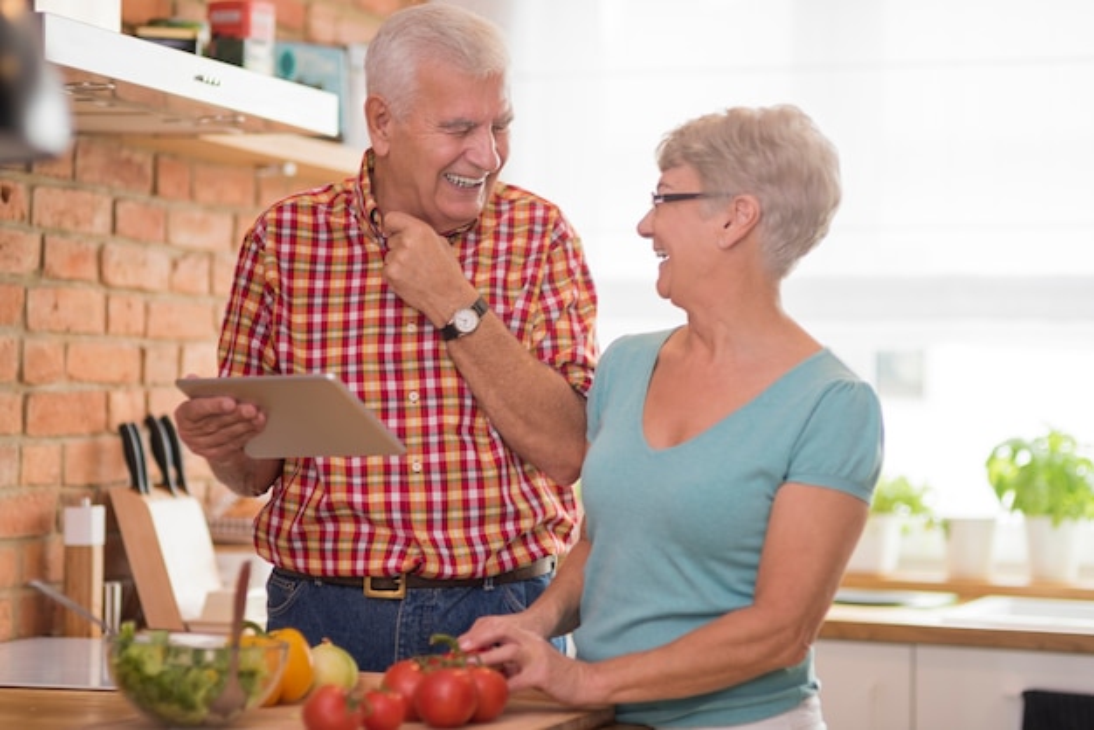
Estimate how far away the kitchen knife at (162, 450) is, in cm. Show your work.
Edge pixels: (153, 415), (174, 494)
Actual span across the view: about 15.0 cm
Apparent span = sqrt((174 - 153)^2 + (494 - 415)^2) = 82 px
Focal length: about 1780 px
Distance = focal length * actual span / apparent span = 1780 * 15.0 / 82 = 325.6 cm
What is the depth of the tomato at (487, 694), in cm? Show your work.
Edge pixels: (484, 666), (484, 723)
Actual span across the view: about 6.0 cm
Apparent span = 723 - 666 = 57 px
Distance = focal length * actual span / apparent span = 1780 * 6.0 / 57 = 187.4 cm
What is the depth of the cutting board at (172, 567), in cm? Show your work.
Edge pixels: (155, 489), (195, 629)
Actual span across the view: about 25.6 cm
Apparent span = sqrt((195 - 155)^2 + (629 - 489)^2) = 146 px
Distance = focal length * actual span / apparent span = 1780 * 25.6 / 146 = 312.1 cm
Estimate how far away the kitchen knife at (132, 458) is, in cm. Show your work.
Edge pixels: (127, 422), (143, 494)
Actual span across the view: about 13.2 cm
Apparent span = sqrt((143 - 127)^2 + (494 - 422)^2) = 74 px
Distance = focal length * actual span / apparent span = 1780 * 13.2 / 74 = 317.5 cm
